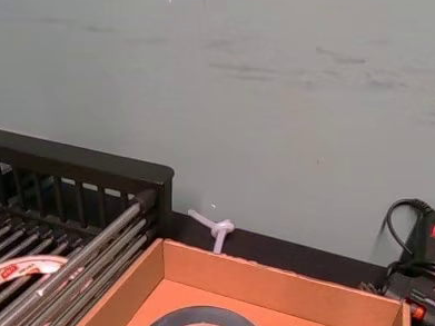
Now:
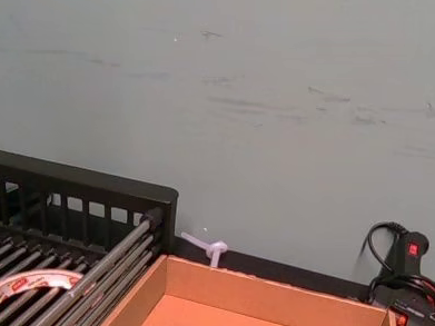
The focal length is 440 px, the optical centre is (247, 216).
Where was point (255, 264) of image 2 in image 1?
[265, 244]
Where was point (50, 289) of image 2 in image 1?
[42, 276]
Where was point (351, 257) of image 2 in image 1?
[369, 236]
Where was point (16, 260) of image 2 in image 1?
[11, 244]
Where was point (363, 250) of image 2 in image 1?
[382, 230]
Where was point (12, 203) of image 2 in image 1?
[10, 183]
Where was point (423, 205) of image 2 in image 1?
out of view
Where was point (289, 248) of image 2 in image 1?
[302, 227]
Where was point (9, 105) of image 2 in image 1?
[9, 78]
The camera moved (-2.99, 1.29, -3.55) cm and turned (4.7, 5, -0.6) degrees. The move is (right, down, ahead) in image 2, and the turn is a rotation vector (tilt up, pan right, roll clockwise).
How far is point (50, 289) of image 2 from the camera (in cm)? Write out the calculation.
In image 1: (42, 276)
Lens distortion: small
Without the rotation = (42, 276) rotated by (-4.7, -5, 0.6) degrees = (-11, 315)
Parallax in x = -11 - 50 = -61 px
Pixels from centre = -11 - 247 = -258 px
Depth = (focal length × move right - pixels from centre × move ahead) / parallax = (440 × (-2.99) - (-258) × (-3.55)) / (-61) = (-1315.6 - 915.9) / (-61) = -2231.5 / (-61) = 36.6 cm
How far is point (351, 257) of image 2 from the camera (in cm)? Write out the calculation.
In image 1: (369, 236)
Lens distortion: small
Without the rotation = (369, 236) rotated by (-4.7, -5, 0.6) degrees = (329, 273)
Parallax in x = 329 - 351 = -22 px
Pixels from centre = 329 - 247 = 82 px
Depth = (focal length × move right - pixels from centre × move ahead) / parallax = (440 × (-2.99) - 82 × (-3.55)) / (-22) = (-1315.6 - (-291.1)) / (-22) = -1024.5 / (-22) = 46.6 cm
